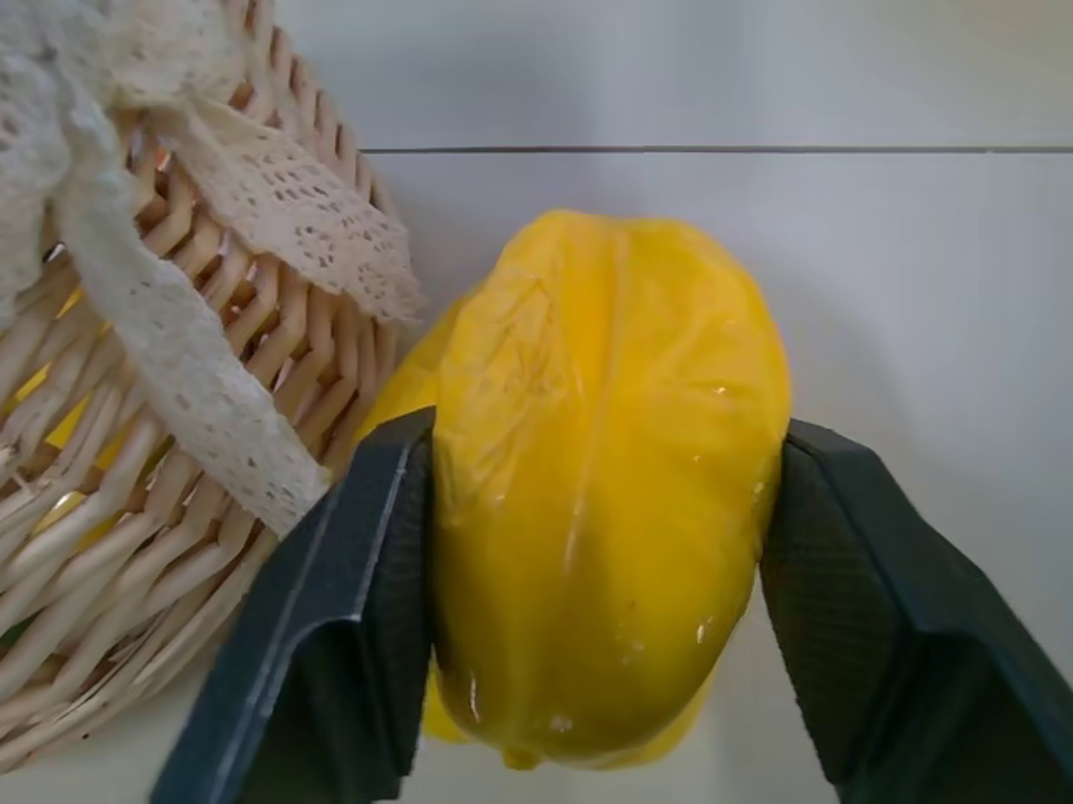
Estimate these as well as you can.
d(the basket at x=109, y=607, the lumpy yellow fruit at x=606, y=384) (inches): 3.7
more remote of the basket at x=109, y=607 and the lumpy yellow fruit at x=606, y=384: basket
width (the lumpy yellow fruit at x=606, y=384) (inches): 1.6
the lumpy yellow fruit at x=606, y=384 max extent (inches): 2.9
